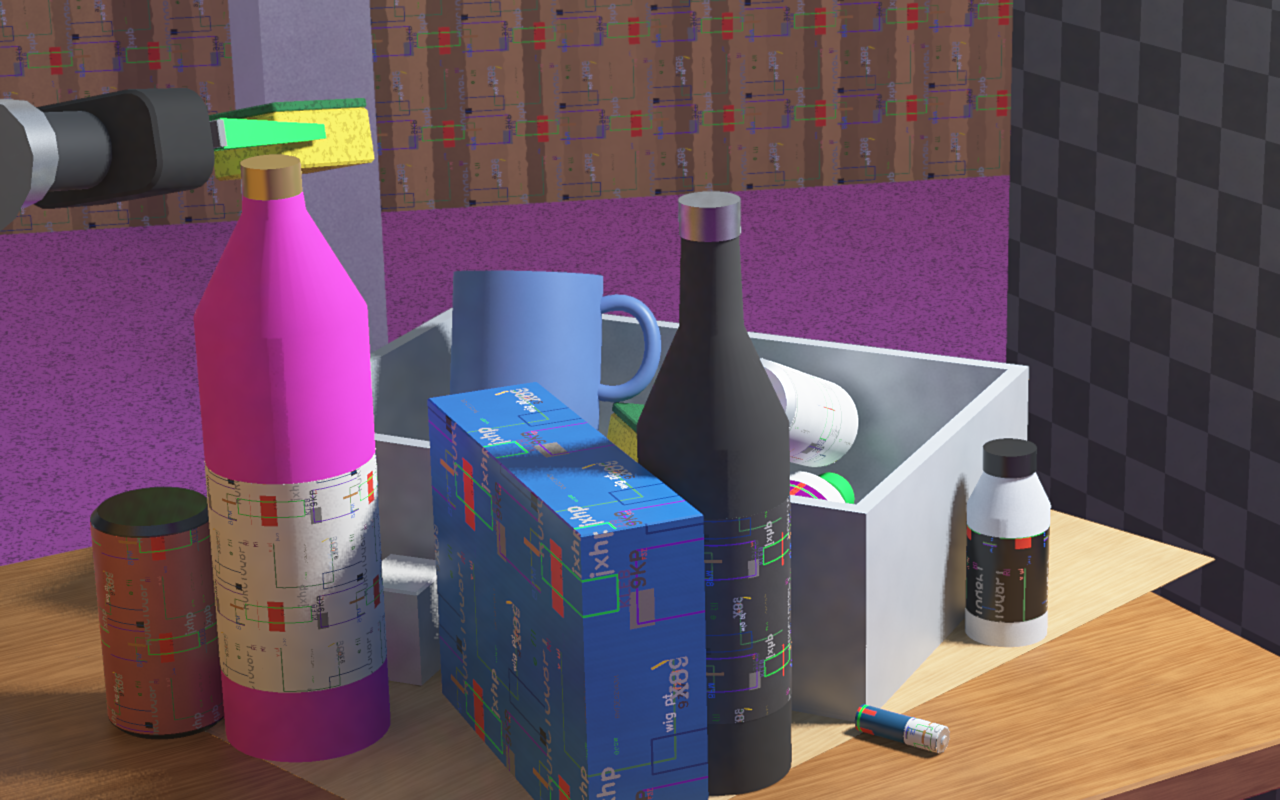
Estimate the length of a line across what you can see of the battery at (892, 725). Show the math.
Real size ~ 5.3 cm
Endpoints: (855, 715), (948, 741)
Apparent size = sqrt((948 - 855)**2 + (741 - 715)**2) = 97 px
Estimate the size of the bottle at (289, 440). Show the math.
Real size ~ 31.6 cm
Endpoints: (268, 155), (314, 760)
Apparent size = sqrt((314 - 268)**2 + (760 - 155)**2) = 607 px
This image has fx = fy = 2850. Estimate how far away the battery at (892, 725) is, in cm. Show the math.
Distance from the camera = focal length * real size / apparent size = 2850 * 5.3 / 97 = 155.7 cm
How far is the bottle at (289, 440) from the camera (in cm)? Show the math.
Distance from the camera = focal length * real size / apparent size = 2850 * 31.6 / 607 = 148.4 cm
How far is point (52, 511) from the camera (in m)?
3.612
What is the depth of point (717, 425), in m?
1.380
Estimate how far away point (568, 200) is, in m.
4.985
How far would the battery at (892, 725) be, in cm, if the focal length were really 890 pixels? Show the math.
Distance from the camera = focal length * real size / apparent size = 890 * 5.3 / 97 = 48.6 cm
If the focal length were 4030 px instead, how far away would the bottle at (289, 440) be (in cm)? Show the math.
Distance from the camera = focal length * real size / apparent size = 4030 * 31.6 / 607 = 209.8 cm
